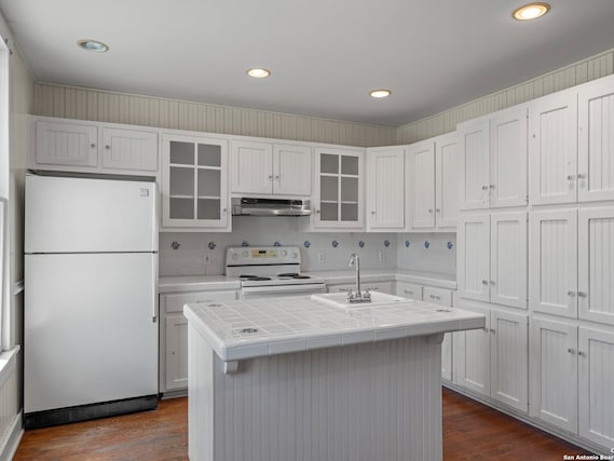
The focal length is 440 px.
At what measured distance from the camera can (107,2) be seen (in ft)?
7.55

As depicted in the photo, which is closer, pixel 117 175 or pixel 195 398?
pixel 195 398

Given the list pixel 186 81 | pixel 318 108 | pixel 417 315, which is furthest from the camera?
pixel 318 108

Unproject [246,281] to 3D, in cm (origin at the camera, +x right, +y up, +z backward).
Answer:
(-51, -43, -373)

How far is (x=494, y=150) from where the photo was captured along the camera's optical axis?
323 cm

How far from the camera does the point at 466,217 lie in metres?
3.47

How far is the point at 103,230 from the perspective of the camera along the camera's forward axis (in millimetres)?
3146

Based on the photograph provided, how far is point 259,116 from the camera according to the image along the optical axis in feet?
14.3

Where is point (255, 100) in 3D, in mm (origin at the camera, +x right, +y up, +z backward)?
(-472, 1183, -4012)

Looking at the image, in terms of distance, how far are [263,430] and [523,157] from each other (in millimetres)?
2409

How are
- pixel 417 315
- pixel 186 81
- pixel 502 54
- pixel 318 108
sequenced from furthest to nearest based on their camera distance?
pixel 318 108, pixel 186 81, pixel 502 54, pixel 417 315

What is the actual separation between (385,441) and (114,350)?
2.04 m

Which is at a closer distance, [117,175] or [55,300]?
[55,300]

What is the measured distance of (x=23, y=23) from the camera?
8.29 ft

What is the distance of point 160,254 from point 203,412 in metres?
2.11

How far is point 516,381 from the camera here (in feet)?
10.0

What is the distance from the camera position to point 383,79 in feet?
11.2

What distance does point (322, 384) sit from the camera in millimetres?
2105

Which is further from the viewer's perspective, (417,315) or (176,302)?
(176,302)

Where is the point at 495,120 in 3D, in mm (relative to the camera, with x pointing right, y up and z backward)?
(1389, 809, -3212)

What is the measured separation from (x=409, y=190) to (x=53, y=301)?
3.16 m

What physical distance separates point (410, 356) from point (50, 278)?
7.97 ft

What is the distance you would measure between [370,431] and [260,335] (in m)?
0.86
